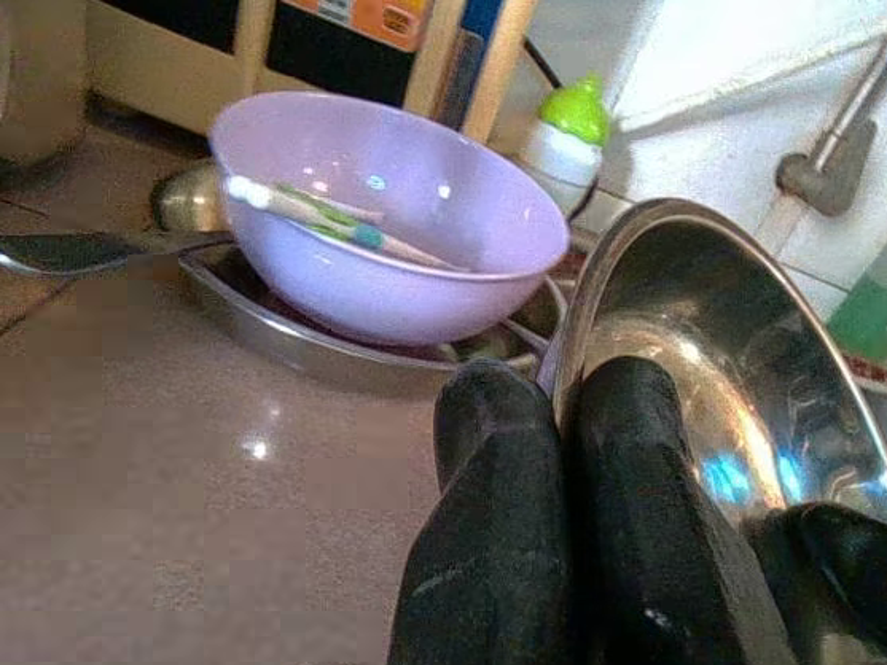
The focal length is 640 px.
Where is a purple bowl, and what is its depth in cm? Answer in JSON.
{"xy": [376, 202], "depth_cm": 30.0}
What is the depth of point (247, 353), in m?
0.24
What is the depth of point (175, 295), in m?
0.25
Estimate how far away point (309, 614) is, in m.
0.17
